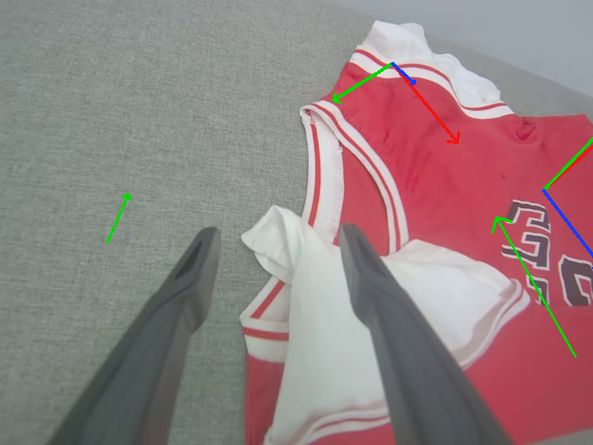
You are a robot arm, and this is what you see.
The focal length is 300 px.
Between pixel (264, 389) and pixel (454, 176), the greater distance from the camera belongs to pixel (454, 176).
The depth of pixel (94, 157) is 0.162 meters.
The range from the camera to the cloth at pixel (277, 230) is 0.165 meters.
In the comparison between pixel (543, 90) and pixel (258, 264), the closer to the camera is pixel (258, 264).
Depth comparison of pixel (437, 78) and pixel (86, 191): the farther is pixel (437, 78).
